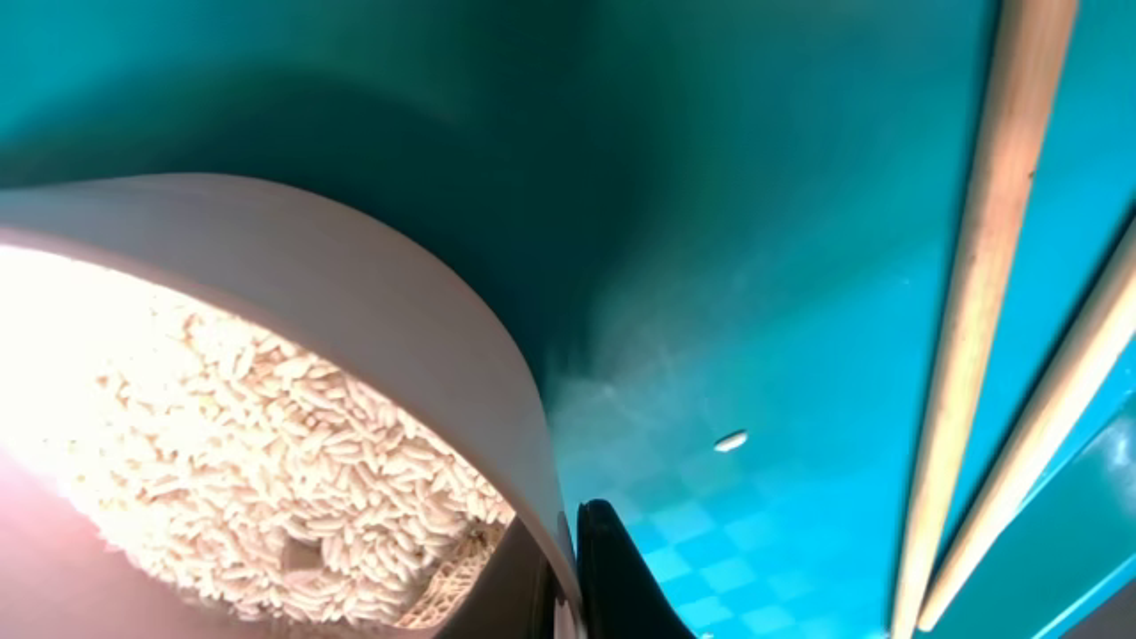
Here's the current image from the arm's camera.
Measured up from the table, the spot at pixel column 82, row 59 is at 0 inches.
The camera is 3 inches above the table.
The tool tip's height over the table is 1 inch.
